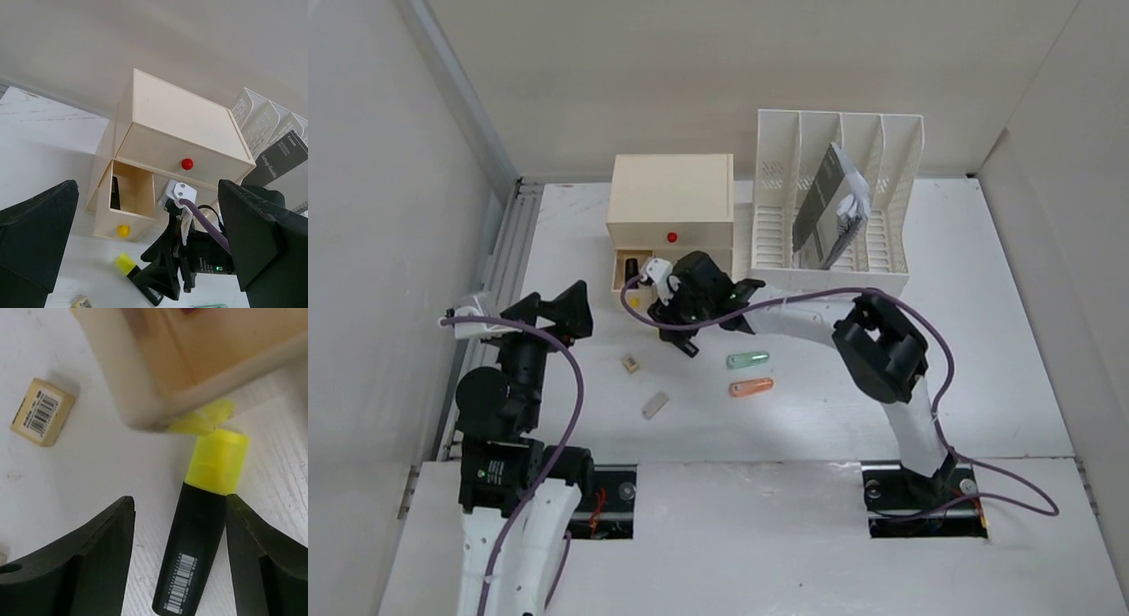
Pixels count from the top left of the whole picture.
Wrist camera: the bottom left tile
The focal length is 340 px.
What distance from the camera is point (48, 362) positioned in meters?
0.203

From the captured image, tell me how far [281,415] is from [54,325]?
13.8 centimetres

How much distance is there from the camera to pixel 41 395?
0.192 meters

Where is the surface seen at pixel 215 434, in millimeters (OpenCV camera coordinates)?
(31, -14, 172)

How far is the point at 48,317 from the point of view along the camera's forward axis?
202mm

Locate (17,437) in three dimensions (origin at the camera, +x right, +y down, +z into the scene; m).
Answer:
(-0.080, -0.014, 0.210)

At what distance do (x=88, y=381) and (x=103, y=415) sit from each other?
0.071 feet

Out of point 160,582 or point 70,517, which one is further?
point 70,517

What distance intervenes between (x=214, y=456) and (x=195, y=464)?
0.011 meters

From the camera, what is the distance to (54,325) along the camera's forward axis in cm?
20.2

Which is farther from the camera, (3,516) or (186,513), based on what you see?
(3,516)

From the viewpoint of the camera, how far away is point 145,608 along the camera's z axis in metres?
0.196

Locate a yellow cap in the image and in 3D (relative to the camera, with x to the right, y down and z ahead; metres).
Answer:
(217, 462), at (0.032, 0.000, 0.171)

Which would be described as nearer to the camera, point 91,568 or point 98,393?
point 91,568

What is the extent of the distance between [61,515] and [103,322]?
15.3 cm

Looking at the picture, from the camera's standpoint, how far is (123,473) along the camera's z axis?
0.643 feet

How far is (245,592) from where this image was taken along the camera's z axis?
0.096m

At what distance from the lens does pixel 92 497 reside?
0.659ft
